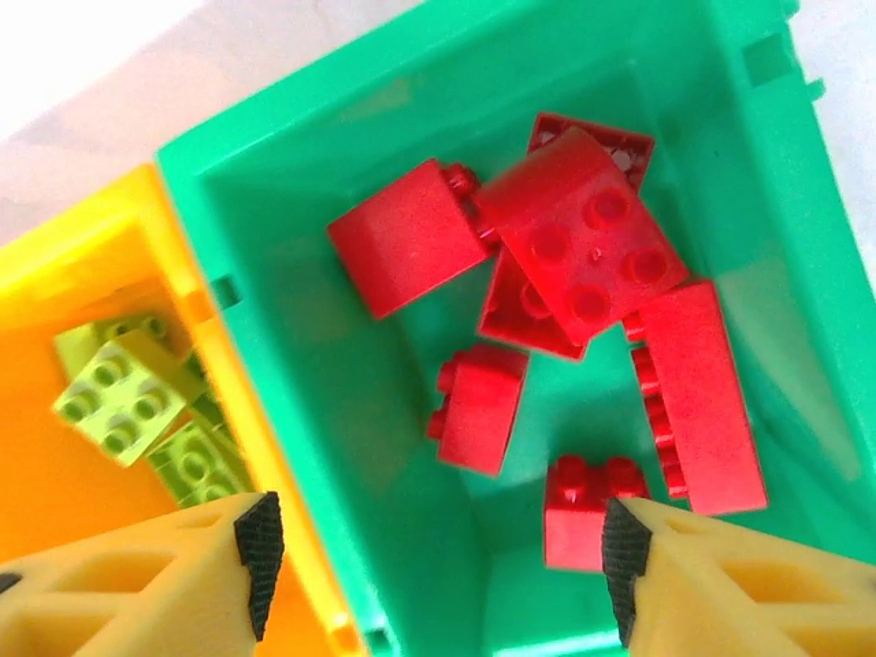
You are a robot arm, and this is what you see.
Q: Is the closest approach of the TCP's axis to the green bin at (342, 397) within 5 cm?
A: Yes
Q: How far ahead of the fingertips is the green bin at (342, 397), measured along the gripper's pointing direction (centimeters)? No need to be exact. Number only.
A: 5
